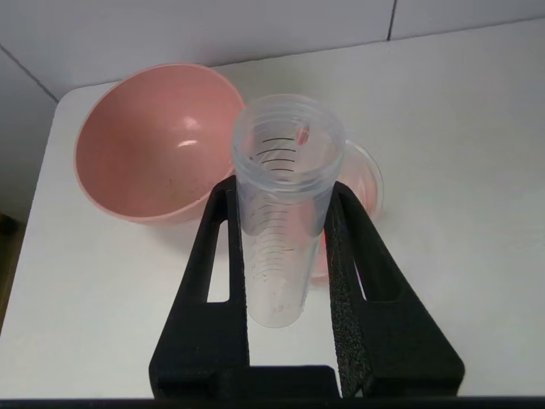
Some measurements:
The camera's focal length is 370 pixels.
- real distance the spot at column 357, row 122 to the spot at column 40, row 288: 0.351 metres
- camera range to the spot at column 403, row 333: 0.072 metres
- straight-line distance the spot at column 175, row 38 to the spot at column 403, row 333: 0.381 metres
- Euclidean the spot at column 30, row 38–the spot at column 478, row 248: 0.464 metres
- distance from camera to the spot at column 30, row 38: 0.356 metres
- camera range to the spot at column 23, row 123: 0.489 metres
